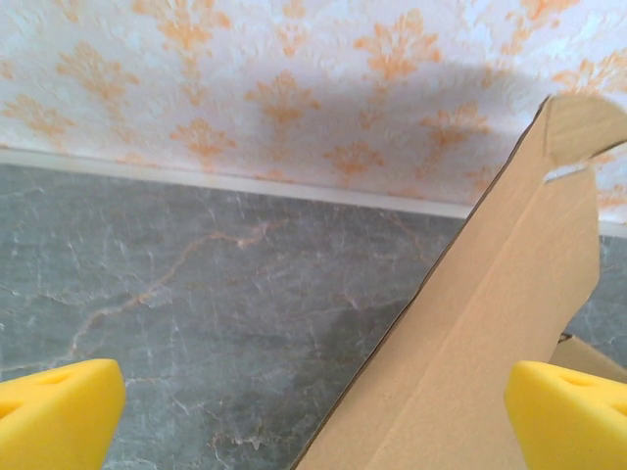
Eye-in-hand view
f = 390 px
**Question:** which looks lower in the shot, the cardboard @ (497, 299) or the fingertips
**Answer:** the fingertips

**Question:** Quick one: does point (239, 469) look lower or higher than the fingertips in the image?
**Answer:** lower

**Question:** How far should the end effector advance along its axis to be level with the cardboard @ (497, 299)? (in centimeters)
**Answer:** 9.4 cm

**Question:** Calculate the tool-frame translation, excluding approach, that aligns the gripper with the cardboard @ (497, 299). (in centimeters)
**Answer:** right by 9.3 cm / down by 4.2 cm

